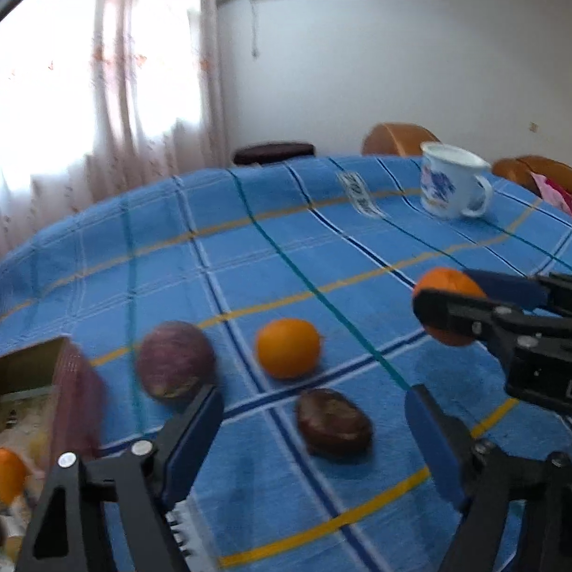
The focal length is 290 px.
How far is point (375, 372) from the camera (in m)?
0.175
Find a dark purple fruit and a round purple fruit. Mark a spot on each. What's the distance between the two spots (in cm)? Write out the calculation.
Dark purple fruit: pixel (335, 429), depth: about 12.0 cm
Round purple fruit: pixel (175, 359), depth: about 13.2 cm
Gap across the image: about 8.4 cm
Depth gap = 13.2 - 12.0 = 1.2 cm
Distance = sqrt(gap across the image^2 + depth gap^2) = sqrt(8.4^2 + 1.2^2) = 8.5 cm
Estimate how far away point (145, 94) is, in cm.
101.0
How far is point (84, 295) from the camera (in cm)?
23.9
